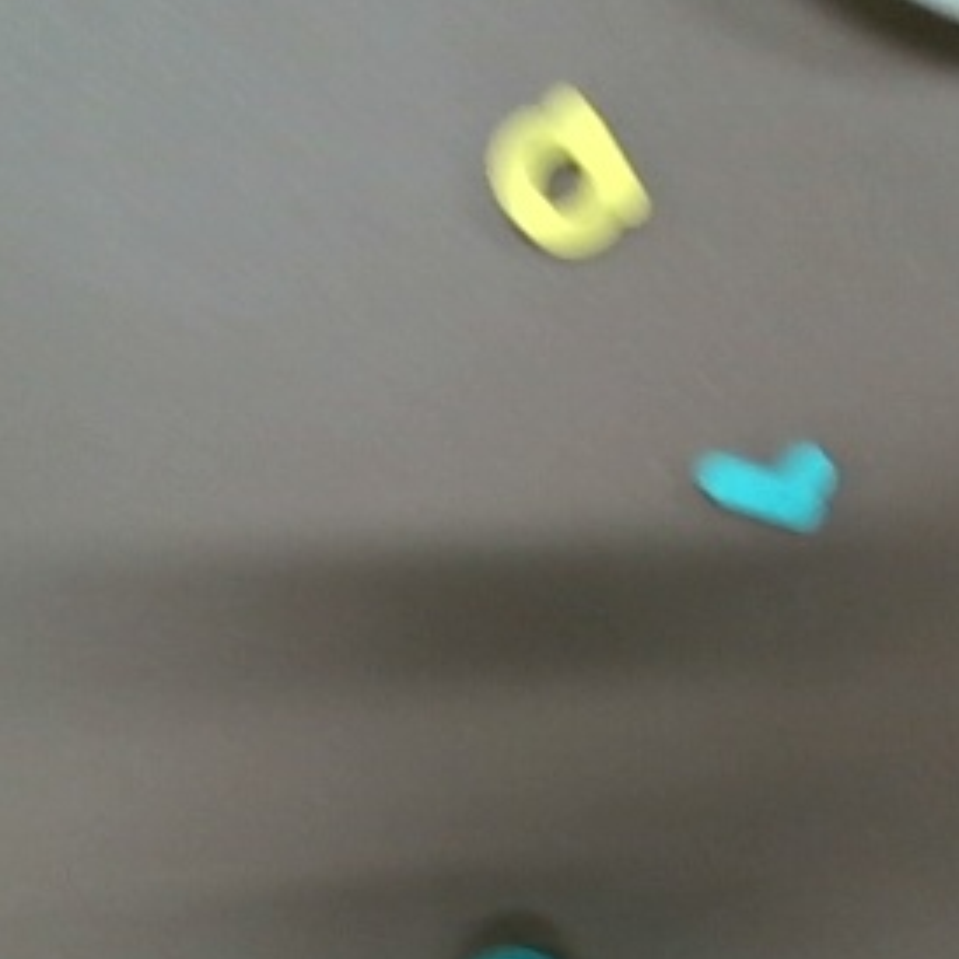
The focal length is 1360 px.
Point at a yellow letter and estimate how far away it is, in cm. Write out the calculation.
Pixel: (558, 134)
Edges: (519, 114), (608, 248)
Apparent span = sqrt((608 - 519)^2 + (248 - 114)^2) = 161 px
Real span: about 3.1 cm
Distance = focal length * real span / apparent span = 1360 * 3.1 / 161 = 26.2 cm
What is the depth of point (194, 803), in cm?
28.9
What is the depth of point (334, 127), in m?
0.263
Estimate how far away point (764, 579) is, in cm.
29.7
